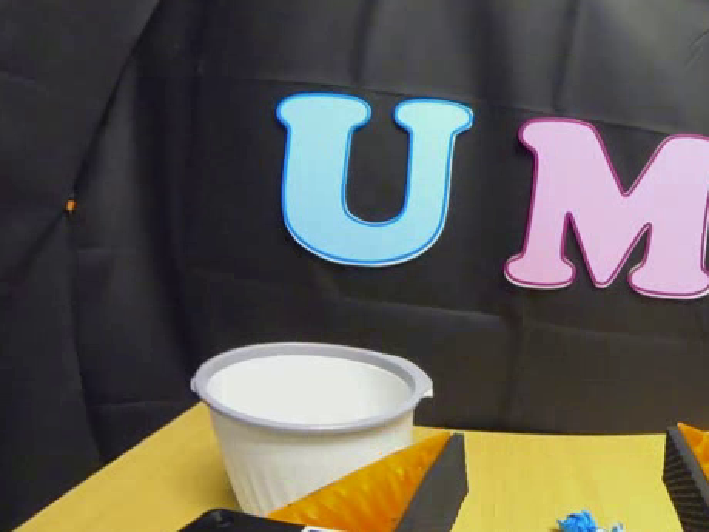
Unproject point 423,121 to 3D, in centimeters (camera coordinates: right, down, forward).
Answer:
(9.6, -25.2, 72.9)

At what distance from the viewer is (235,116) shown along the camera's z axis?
82.9 cm

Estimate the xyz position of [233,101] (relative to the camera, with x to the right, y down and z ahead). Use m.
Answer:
(-0.237, -0.315, 0.827)

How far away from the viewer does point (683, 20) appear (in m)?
0.575

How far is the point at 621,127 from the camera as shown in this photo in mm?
642

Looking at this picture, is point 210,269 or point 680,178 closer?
point 680,178

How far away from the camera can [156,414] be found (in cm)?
96.4

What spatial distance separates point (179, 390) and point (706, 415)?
3.281 feet

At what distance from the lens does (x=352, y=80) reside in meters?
0.753

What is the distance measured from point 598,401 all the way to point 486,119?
0.555m

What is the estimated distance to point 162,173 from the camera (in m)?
0.898

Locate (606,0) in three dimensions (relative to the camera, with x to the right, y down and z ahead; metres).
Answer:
(0.367, -0.495, 0.613)

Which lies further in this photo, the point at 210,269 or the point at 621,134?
the point at 210,269

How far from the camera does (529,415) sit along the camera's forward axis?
0.756 m

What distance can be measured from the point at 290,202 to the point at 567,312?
490mm

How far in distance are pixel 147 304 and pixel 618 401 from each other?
0.890 meters

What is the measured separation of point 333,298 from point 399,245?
15.5 centimetres

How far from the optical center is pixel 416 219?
750mm

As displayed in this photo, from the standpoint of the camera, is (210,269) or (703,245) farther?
(210,269)

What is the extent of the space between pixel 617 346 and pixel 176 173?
2.797ft

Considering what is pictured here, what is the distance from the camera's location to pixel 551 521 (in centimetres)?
51.4
